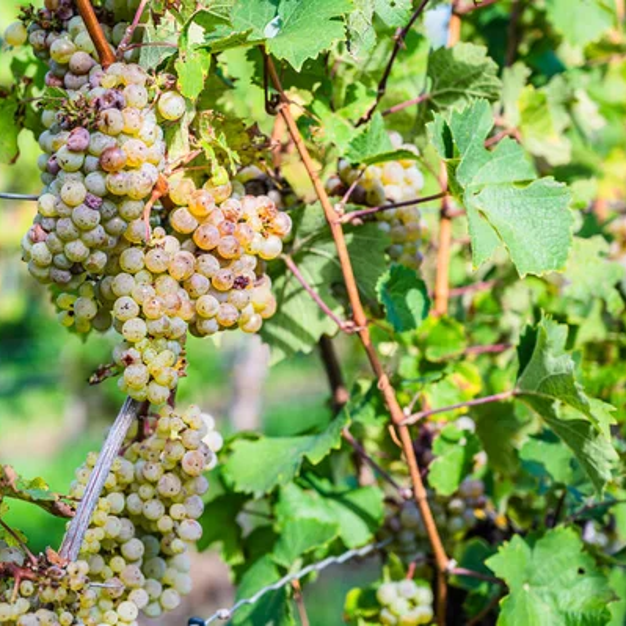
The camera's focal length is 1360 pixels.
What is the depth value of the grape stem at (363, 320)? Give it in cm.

81.5 cm

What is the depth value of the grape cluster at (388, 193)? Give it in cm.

88.3 cm

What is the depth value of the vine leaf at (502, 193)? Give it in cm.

76.8 cm

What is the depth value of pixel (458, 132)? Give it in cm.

76.5 cm

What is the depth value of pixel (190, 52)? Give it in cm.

69.1 cm

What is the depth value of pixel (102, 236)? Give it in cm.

69.4 cm

